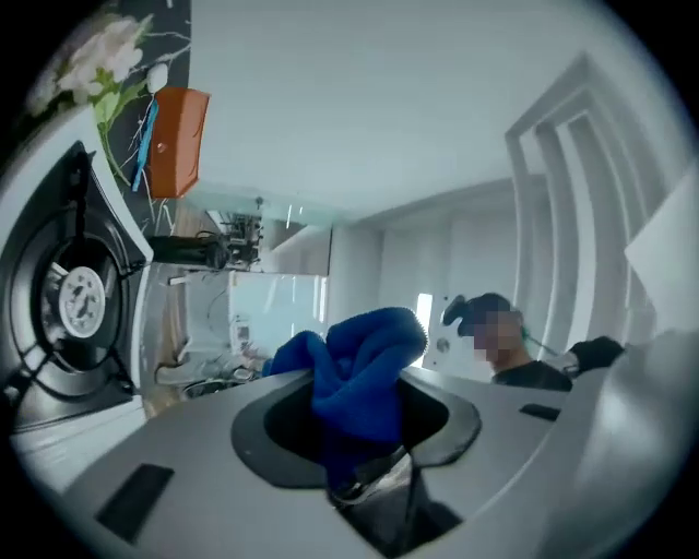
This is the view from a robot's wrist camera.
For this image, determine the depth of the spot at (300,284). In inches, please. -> 109.8
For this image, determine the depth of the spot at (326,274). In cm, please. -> 310.1
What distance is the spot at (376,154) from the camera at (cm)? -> 108.5
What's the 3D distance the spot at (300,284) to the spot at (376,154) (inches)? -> 89.2
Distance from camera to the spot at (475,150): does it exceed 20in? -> Yes
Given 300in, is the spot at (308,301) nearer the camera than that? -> Yes
